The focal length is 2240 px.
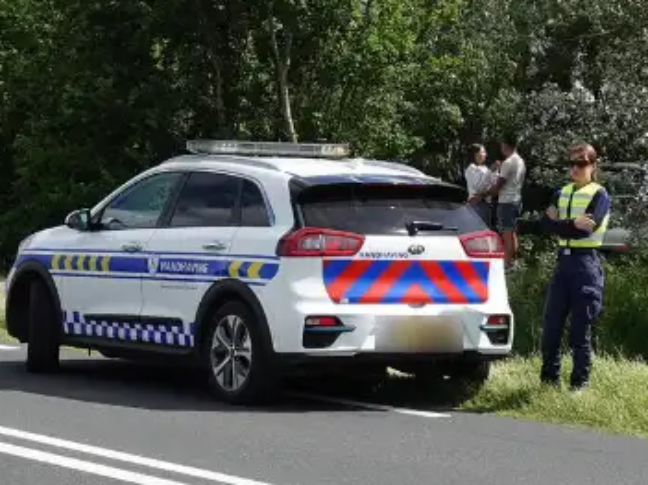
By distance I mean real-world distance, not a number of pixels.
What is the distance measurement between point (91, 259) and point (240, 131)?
521 inches

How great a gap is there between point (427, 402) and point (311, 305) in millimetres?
1252

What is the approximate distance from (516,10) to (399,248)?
11.6 meters

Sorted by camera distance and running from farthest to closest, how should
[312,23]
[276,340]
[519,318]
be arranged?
1. [312,23]
2. [519,318]
3. [276,340]

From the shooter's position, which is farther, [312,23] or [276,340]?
[312,23]

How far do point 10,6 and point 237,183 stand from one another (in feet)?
61.5

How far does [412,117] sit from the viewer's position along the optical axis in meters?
29.9

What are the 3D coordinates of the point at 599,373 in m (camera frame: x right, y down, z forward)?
(1.78, 0.85, 14.63)

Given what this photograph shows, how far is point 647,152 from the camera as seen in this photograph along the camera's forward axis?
954 inches

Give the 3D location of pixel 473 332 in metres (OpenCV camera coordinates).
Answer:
(0.94, 0.57, 14.22)

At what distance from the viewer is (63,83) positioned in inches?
1188

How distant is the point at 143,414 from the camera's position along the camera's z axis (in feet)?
45.2

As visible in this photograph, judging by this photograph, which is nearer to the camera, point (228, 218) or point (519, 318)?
point (228, 218)

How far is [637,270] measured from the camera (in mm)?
24231

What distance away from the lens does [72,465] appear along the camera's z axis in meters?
11.3

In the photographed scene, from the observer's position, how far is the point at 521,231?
2690cm

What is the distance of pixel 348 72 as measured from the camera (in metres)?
28.5

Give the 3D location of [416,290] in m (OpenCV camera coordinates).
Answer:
(0.58, 0.30, 14.12)

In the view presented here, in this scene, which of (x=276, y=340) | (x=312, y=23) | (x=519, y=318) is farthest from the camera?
(x=312, y=23)

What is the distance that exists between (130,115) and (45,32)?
3292 millimetres

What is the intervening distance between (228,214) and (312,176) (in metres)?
0.68

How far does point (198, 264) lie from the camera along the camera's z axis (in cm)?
1473
